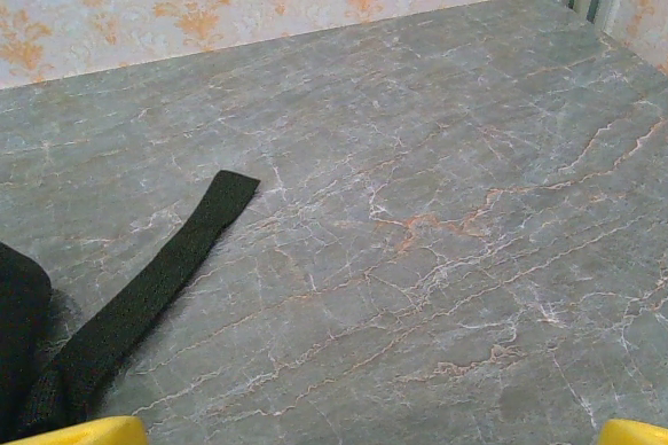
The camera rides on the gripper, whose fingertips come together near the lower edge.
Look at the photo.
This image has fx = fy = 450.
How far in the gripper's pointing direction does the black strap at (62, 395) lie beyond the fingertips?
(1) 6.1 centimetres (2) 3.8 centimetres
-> (1) 6.1 centimetres
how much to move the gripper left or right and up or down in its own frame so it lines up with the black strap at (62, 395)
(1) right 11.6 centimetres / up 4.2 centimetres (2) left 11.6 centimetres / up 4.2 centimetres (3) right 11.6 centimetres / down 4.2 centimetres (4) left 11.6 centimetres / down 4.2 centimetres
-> (4) left 11.6 centimetres / down 4.2 centimetres
